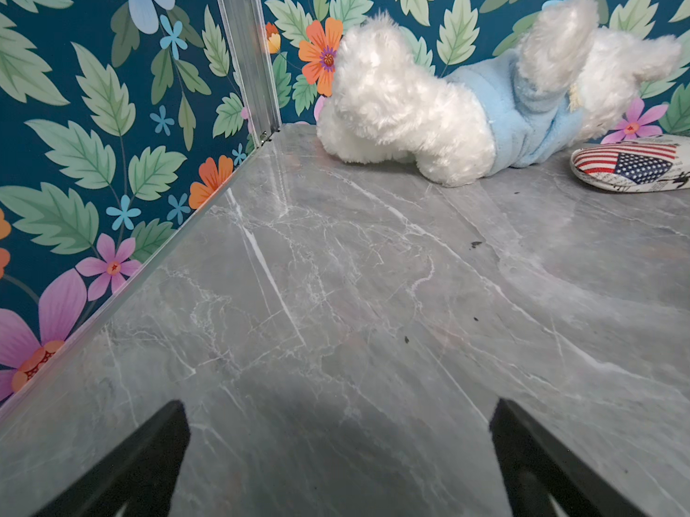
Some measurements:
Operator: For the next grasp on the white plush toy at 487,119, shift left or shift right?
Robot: right
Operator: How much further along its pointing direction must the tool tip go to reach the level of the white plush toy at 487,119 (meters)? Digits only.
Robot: 0.231
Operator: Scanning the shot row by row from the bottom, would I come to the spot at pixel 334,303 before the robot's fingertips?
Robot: no
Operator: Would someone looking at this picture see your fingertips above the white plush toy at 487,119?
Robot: no
